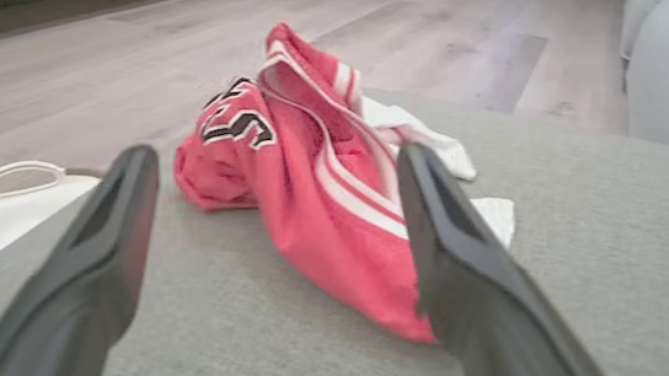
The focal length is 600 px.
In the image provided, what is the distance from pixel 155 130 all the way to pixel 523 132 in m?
1.02

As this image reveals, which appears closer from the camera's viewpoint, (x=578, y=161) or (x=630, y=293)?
(x=630, y=293)

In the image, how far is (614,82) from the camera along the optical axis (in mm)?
1956

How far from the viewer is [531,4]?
302.3 cm

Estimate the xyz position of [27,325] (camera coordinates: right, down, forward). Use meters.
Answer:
(-0.035, 0.016, 0.067)

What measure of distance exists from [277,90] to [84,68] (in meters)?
1.48

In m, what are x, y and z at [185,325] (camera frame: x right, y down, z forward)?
(-0.069, 0.063, 0.280)

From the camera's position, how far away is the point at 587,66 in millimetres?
2112

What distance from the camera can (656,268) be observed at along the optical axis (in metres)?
0.34

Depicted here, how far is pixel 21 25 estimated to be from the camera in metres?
1.95

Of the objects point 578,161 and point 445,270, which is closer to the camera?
point 445,270

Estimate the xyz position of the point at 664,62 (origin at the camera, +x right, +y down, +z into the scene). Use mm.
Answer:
(598, -231, 1123)

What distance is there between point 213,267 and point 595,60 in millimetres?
2169

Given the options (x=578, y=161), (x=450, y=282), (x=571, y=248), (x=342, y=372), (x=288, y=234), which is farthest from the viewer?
(x=578, y=161)

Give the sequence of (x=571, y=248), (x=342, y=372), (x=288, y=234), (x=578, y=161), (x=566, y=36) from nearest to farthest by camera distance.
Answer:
(x=342, y=372) → (x=288, y=234) → (x=571, y=248) → (x=578, y=161) → (x=566, y=36)

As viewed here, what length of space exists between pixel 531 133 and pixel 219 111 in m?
0.27

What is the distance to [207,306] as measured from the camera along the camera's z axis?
29.1 cm

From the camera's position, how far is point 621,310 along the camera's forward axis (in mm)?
303

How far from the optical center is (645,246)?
352 millimetres

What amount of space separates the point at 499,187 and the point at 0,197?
26.28 inches

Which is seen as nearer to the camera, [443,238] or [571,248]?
[443,238]

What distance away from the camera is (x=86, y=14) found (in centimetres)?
214.1

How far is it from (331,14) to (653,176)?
217.6 centimetres
